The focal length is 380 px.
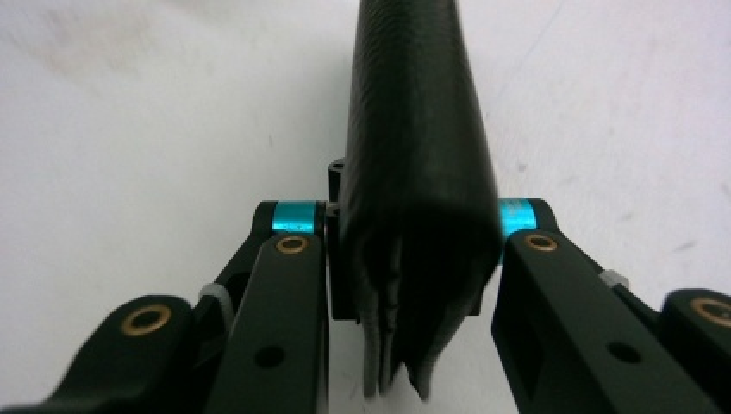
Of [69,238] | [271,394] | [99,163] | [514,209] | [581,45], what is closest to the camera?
[271,394]

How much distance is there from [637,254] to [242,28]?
0.829ft

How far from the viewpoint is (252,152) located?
0.181 meters

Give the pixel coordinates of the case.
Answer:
[418,173]

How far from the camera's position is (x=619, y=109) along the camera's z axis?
0.193 m

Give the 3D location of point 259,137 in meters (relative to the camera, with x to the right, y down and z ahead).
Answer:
(-0.053, -0.035, 0.187)

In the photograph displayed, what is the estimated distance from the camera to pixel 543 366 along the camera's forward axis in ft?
0.202

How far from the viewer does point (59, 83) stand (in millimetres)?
216

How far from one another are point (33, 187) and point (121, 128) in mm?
46

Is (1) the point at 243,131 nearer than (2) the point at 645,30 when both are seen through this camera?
Yes

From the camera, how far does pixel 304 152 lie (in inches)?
7.08

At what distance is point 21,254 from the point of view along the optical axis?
15.1 centimetres

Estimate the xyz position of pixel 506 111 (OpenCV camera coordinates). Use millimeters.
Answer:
(73, -49, 194)

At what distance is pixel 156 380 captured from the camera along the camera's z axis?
4.9cm

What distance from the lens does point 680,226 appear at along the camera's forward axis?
152mm

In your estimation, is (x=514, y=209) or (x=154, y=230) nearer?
(x=514, y=209)

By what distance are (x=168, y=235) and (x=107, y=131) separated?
81mm

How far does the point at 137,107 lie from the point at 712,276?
0.273 metres
